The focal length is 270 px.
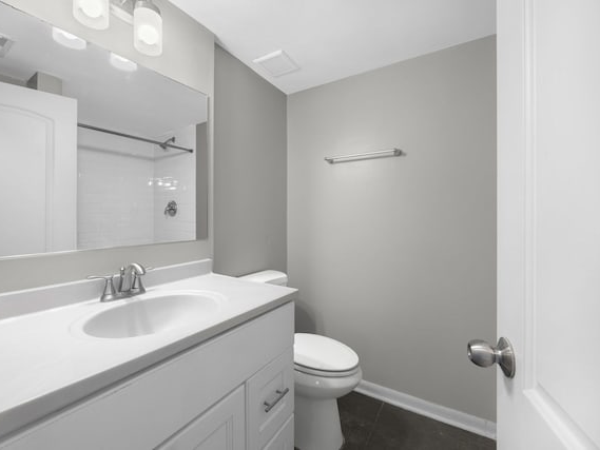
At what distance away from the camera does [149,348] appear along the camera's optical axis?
0.60 metres

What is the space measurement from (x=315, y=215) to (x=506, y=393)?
1.58 metres

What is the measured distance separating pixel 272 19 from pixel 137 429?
5.62 ft

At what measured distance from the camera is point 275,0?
1.25m

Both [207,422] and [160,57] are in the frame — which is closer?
[207,422]

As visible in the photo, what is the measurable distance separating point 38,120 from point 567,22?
131 cm

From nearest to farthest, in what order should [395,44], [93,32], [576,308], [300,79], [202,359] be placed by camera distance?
[576,308] → [202,359] → [93,32] → [395,44] → [300,79]

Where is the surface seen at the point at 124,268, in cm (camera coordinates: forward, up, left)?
(100, -17, 68)

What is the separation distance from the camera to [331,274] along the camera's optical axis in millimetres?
1985

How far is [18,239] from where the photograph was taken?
0.80 m

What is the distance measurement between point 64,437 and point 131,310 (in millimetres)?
531

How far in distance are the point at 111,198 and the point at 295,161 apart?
1.36 m

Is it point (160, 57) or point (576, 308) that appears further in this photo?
point (160, 57)

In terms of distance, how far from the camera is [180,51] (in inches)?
50.3

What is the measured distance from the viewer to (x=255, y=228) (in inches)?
71.4

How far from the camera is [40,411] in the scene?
42 cm

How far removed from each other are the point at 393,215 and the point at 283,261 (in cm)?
90

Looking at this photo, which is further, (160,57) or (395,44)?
(395,44)

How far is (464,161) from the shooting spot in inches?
61.3

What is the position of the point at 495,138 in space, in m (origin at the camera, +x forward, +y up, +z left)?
(1.48, 0.47, -1.05)

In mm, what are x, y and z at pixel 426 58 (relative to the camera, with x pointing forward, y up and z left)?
(1654, 1020, -770)

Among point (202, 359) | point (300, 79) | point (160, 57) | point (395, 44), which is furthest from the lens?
point (300, 79)

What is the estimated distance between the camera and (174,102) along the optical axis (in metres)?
1.27
